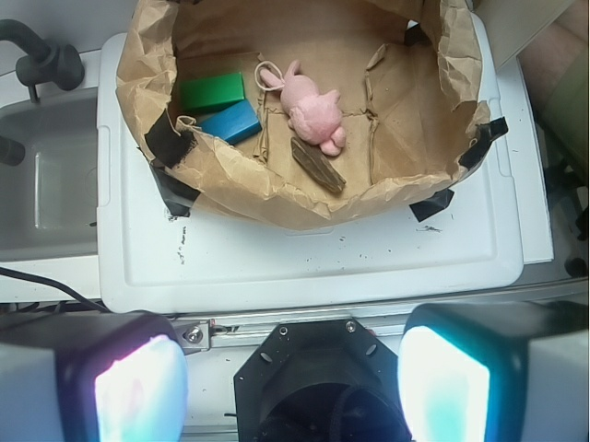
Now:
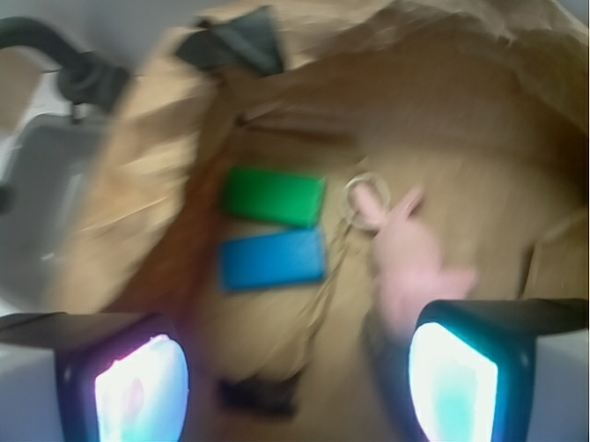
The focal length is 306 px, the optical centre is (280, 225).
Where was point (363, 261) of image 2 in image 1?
[279, 114]
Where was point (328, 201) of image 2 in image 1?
[248, 87]
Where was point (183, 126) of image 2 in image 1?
[165, 33]
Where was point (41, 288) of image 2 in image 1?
[46, 242]
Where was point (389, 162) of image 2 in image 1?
[276, 55]
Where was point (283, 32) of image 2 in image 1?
out of view
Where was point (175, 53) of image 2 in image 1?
out of view
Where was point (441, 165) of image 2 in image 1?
[305, 48]
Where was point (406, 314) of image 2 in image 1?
[309, 124]
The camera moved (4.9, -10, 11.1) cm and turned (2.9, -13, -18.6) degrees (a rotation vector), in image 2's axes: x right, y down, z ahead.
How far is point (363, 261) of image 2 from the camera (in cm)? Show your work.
Match in image 1: (279, 114)
Lens distortion: small
Without the rotation = (279, 114) rotated by (-2.9, 13, 18.6) degrees = (382, 144)
Parallax in y = 144 - 261 = -117 px
Pixels from centre = 144 - 225 = -81 px
Depth = (focal length × move down - pixels from centre × move ahead) / parallax = (306 × (-10) - (-81) × 11.1) / (-117) = (-3060 - (-899.1)) / (-117) = -2160.9 / (-117) = 18.5 cm
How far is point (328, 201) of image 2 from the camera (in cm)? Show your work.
Match in image 1: (248, 87)
Lens distortion: small
Without the rotation = (248, 87) rotated by (-2.9, 13, 18.6) degrees = (360, 111)
Parallax in y = 111 - 201 = -90 px
Pixels from centre = 111 - 225 = -114 px
Depth = (focal length × move down - pixels from centre × move ahead) / parallax = (306 × (-10) - (-114) × 11.1) / (-90) = (-3060 - (-1265.4)) / (-90) = -1794.6 / (-90) = 19.9 cm
